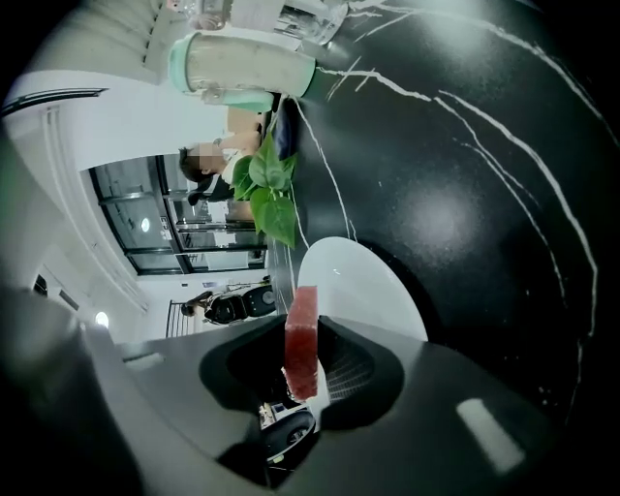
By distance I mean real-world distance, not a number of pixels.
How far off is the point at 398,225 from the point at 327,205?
76mm

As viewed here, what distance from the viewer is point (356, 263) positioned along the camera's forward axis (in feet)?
0.30

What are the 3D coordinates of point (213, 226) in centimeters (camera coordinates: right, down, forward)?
(-240.1, -49.0, 336.8)

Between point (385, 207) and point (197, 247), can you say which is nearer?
point (385, 207)

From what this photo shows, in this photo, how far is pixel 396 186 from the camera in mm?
72

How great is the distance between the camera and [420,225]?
2.41 inches

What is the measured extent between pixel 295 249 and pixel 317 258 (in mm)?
88

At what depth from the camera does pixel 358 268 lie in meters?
0.09

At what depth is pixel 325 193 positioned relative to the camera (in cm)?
14.1

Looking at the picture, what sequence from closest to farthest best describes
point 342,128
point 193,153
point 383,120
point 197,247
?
point 383,120
point 342,128
point 193,153
point 197,247

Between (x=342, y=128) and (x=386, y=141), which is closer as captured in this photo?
(x=386, y=141)

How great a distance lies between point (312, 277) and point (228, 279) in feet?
17.16

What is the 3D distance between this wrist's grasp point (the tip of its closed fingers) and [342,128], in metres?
0.16

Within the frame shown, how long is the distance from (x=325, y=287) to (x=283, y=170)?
164mm

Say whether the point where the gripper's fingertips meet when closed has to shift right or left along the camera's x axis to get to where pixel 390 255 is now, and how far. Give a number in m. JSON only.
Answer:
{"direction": "right", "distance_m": 0.055}

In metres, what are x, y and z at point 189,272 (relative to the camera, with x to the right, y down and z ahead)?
(-3.873, 0.896, 4.015)

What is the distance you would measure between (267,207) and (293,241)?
67 mm

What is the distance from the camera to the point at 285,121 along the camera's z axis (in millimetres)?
201

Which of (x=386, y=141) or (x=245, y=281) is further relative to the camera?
(x=245, y=281)

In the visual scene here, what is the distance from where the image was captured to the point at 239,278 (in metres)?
4.70

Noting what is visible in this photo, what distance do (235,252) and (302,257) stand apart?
4.64 meters

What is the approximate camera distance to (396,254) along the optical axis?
0.07 meters

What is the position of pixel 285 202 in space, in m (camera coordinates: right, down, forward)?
(-0.035, -0.067, 0.225)

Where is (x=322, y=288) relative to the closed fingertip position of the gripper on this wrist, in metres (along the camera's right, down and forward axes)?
(0.021, -0.010, 0.037)

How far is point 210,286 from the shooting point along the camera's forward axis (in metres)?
4.42

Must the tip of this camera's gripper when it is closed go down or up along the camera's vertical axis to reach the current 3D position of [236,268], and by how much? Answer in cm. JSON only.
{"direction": "down", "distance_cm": 76.6}

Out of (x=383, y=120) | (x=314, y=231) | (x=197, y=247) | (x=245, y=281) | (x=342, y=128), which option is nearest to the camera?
(x=383, y=120)
